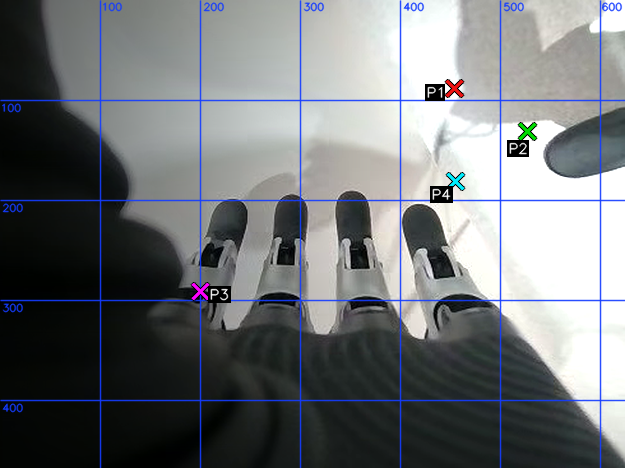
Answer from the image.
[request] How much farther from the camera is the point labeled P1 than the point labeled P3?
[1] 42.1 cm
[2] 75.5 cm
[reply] [1] 42.1 cm
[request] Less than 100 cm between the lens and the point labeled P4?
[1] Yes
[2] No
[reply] [1] Yes
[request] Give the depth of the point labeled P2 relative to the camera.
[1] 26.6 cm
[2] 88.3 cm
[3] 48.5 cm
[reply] [3] 48.5 cm
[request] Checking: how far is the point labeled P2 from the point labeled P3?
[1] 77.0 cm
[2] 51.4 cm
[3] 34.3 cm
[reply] [2] 51.4 cm
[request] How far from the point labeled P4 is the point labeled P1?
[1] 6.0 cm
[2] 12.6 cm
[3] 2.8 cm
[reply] [2] 12.6 cm
